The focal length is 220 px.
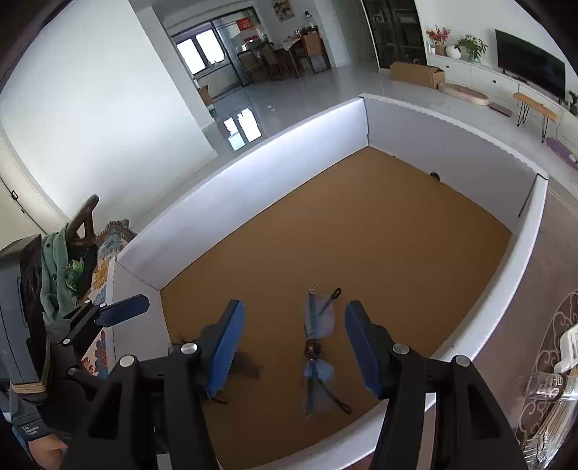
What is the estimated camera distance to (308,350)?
0.652 feet

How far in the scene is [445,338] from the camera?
16.6cm

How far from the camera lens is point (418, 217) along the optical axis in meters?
0.251

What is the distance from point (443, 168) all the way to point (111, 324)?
43.8 centimetres

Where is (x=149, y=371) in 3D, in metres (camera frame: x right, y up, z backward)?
(-0.055, -0.047, -0.062)

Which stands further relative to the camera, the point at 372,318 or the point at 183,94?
the point at 183,94

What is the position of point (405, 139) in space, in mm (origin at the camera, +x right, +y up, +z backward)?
(176, 172, -287)

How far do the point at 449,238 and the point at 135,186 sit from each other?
2.035 meters

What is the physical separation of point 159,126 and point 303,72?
10.370 ft

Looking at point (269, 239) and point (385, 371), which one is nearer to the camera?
point (385, 371)

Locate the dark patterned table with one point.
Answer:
(535, 325)

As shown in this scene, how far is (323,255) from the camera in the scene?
0.261m

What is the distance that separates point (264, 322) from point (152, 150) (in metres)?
1.848

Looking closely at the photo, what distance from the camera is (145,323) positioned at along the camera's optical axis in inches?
8.57

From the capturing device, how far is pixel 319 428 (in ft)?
0.503

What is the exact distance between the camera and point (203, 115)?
258.5cm

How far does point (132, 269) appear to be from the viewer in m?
0.251

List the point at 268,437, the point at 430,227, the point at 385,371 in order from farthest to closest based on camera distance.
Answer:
the point at 430,227 > the point at 268,437 > the point at 385,371

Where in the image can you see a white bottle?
(571,347)
